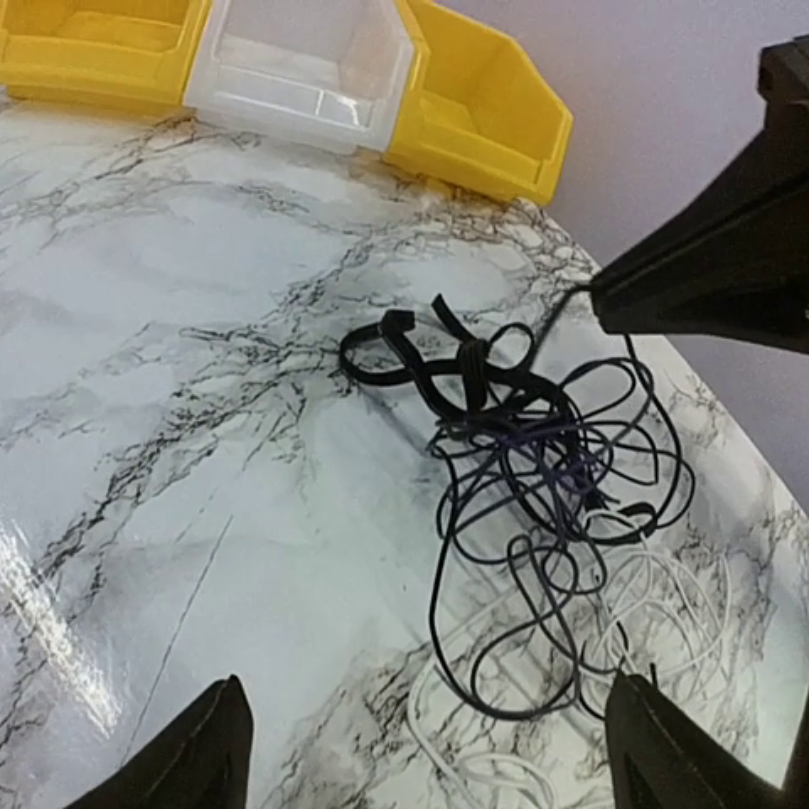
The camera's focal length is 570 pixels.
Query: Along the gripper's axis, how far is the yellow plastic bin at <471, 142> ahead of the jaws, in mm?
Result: Something like 303 mm.
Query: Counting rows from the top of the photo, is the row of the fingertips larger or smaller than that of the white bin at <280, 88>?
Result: The row number is larger for the fingertips.
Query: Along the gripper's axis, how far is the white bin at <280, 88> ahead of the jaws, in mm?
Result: Something like 256 mm.
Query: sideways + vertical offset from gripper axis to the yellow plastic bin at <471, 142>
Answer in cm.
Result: It's 2.7 cm to the right and 10.6 cm up.
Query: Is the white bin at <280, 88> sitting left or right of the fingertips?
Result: Left for the white bin at <280, 88>.
